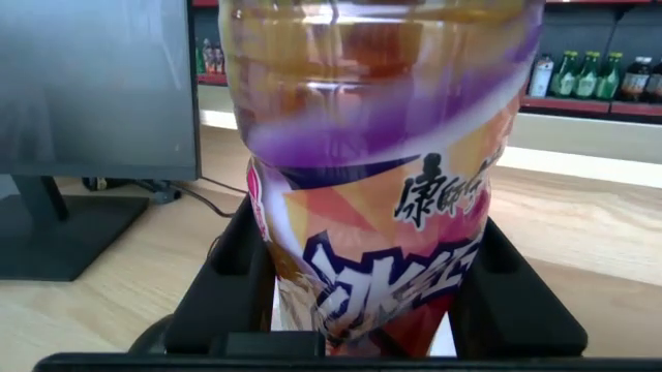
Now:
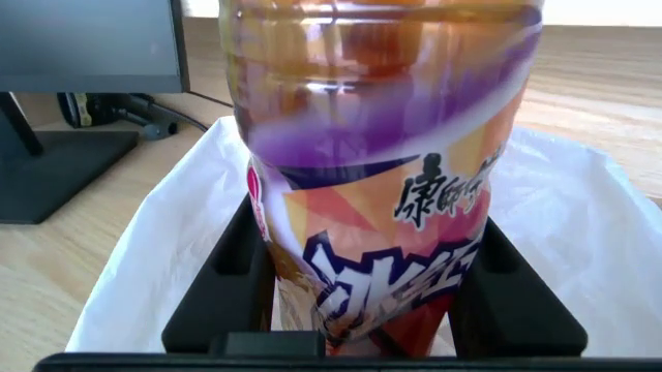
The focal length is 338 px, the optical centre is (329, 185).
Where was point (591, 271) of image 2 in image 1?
hidden
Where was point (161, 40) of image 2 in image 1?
[183, 142]
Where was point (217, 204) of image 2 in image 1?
hidden
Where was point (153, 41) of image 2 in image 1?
[176, 143]
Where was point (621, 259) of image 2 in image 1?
hidden
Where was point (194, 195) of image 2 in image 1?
hidden
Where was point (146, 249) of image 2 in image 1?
hidden
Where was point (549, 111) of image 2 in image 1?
hidden
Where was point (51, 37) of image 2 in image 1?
[97, 137]
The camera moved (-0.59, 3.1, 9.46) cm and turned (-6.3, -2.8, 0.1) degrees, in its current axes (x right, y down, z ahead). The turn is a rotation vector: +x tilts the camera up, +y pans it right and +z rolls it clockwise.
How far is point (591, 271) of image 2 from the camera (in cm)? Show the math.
Match in image 1: hidden, so can't triangulate
Estimated depth ≈ 13.2 cm
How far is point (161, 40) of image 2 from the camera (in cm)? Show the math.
Match in image 1: (183, 142)
Lens distortion: small
Corrected for the turn = (183, 142) rotated by (6.3, 2.8, -0.1) degrees = (199, 105)
Disparity in y = 105 − 40 = 65 px
Pixels from centre = 105 − 185 = -80 px
Depth = (focal length × move down − pixels from centre × move ahead) ÷ disparity = (338 × 3.1 − (-80) × 9.46) ÷ 65 = (1047.8 − (-756.8)) ÷ 65 = 1804.6 ÷ 65 = 27.8 cm
